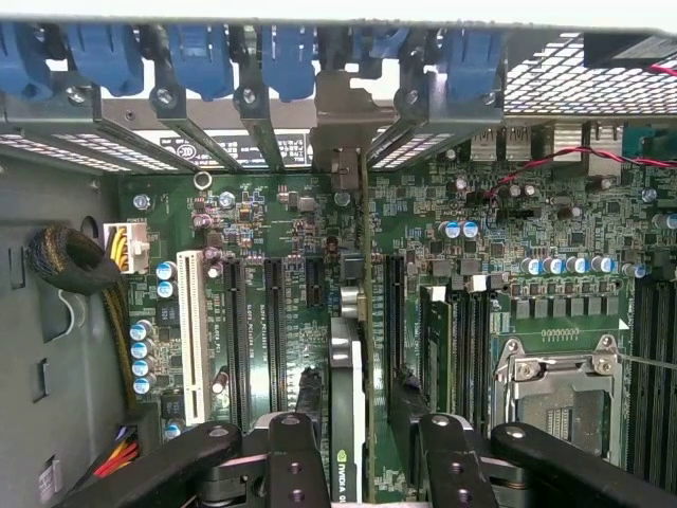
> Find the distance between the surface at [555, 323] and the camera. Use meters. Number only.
0.229
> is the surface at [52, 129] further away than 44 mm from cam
Yes.
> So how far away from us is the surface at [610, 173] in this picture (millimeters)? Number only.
195
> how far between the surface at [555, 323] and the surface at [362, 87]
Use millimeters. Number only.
187
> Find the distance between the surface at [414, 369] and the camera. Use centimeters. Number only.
22.4
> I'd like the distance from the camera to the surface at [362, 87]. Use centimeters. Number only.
10.5
